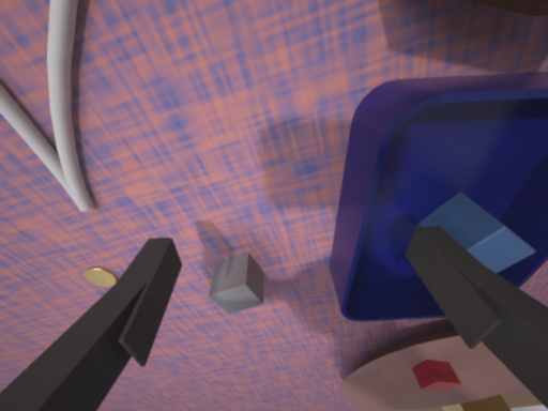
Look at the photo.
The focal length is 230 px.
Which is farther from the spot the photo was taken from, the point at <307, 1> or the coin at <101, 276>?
the coin at <101, 276>
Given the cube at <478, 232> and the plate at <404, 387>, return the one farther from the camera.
the plate
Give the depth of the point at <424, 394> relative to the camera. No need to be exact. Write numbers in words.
two hundred sixty-nine millimetres
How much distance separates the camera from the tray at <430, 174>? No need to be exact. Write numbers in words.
one hundred four millimetres
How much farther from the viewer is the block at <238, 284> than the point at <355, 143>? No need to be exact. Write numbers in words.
thirty-one millimetres
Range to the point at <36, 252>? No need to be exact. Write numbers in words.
one hundred thirty millimetres
